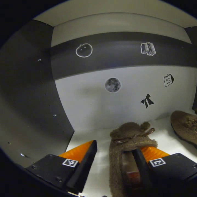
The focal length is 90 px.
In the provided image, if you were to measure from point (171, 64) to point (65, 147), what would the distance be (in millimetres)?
409

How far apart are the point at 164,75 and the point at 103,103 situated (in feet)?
0.656

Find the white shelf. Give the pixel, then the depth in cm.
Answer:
(100,142), 22.6 cm

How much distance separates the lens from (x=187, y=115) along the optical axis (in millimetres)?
130

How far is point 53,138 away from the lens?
0.176m

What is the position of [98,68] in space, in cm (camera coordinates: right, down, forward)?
(-0.2, -8.3, 20.6)

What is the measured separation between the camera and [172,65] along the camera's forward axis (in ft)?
0.554

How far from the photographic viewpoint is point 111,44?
177 millimetres

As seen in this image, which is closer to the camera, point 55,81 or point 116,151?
point 116,151

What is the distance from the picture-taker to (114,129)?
10.58 inches

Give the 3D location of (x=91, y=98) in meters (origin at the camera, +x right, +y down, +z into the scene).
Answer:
(-0.019, 0.000, 0.239)

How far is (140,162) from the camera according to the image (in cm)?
6.3

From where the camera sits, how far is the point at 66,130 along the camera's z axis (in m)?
0.246

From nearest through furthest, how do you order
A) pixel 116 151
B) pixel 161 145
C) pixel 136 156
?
pixel 136 156, pixel 116 151, pixel 161 145

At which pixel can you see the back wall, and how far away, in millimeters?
(103, 104), 242 millimeters

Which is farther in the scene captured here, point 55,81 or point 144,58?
point 55,81

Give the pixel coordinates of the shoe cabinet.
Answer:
(21, 90)

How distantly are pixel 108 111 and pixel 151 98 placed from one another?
0.133 metres

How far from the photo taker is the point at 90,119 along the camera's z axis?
0.269m

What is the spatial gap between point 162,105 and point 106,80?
0.633 feet
